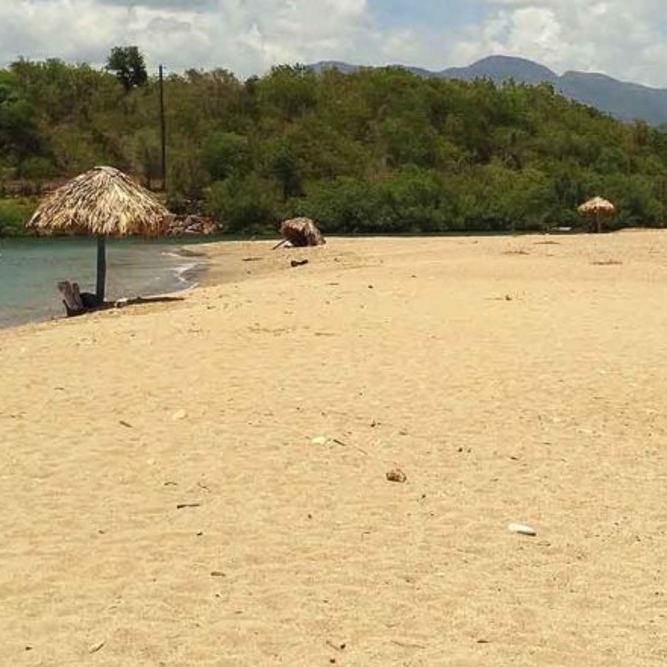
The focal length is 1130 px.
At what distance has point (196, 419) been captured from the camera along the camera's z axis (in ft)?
30.7

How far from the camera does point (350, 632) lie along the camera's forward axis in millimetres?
5048

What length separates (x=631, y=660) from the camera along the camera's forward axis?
465 cm

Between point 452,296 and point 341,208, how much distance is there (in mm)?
35791

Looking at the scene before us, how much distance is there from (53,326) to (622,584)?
47.3 feet

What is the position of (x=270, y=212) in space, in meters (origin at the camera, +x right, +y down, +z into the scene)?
(-3.10, -6.10, 57.56)

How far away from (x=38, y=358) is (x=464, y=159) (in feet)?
183

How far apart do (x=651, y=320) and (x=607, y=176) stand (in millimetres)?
44029

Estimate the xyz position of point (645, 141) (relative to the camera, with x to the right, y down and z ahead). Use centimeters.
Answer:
(2027, -1248, 7143)

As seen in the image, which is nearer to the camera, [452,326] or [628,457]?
[628,457]

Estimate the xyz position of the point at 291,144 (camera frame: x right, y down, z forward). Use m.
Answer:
(-2.25, -10.37, 62.31)

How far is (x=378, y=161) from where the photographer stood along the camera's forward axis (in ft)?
214

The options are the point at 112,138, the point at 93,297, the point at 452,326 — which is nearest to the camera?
the point at 452,326

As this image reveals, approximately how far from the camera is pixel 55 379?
11585 millimetres

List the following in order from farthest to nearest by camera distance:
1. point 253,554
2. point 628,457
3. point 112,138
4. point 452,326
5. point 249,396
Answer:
point 112,138, point 452,326, point 249,396, point 628,457, point 253,554

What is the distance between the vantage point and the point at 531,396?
32.8ft

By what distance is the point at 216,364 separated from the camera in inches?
472

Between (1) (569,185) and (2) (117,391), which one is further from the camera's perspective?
(1) (569,185)

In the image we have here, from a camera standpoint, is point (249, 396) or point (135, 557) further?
point (249, 396)

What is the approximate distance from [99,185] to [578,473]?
1555 centimetres

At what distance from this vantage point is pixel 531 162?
6563cm

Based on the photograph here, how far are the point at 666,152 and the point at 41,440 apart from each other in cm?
6644

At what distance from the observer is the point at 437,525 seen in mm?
6435
